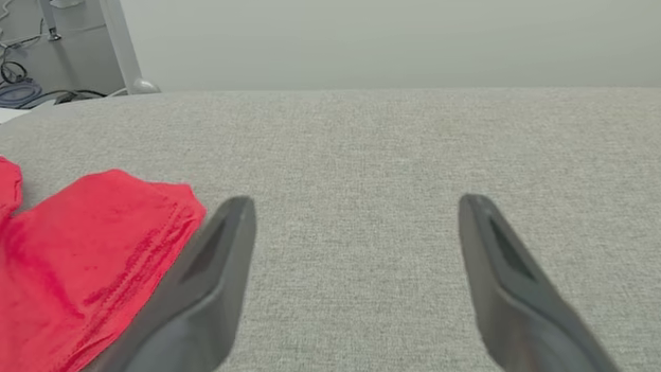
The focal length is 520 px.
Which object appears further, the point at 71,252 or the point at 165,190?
the point at 165,190

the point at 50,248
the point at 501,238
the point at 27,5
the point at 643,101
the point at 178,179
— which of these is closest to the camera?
the point at 501,238

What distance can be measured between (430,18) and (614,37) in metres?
0.228

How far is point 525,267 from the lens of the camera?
8.3 cm

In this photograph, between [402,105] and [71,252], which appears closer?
[71,252]

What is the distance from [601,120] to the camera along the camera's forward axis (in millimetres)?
386

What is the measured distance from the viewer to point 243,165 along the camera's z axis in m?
0.355

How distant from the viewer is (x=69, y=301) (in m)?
0.241

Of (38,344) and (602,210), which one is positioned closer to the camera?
(38,344)

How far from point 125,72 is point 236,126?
0.412 meters

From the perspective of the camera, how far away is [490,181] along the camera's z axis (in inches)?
12.81

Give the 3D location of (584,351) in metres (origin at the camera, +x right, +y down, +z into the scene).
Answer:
(0.034, 0.022, 0.069)

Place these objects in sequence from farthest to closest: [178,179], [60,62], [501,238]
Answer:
[60,62], [178,179], [501,238]

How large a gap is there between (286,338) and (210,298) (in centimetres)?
17.7

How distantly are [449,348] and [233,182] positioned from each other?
175mm

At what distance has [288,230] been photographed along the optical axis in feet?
0.990

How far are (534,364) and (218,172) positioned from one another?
30.1 cm

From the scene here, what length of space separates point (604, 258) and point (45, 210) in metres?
0.297

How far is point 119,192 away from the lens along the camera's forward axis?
0.275m

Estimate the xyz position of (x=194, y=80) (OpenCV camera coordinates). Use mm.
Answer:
(-191, -149, 724)

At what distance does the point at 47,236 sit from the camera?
0.851 ft

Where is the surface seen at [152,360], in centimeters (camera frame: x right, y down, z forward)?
(-2.4, 2.3, 6.9)

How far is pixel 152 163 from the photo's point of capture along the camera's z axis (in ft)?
1.202
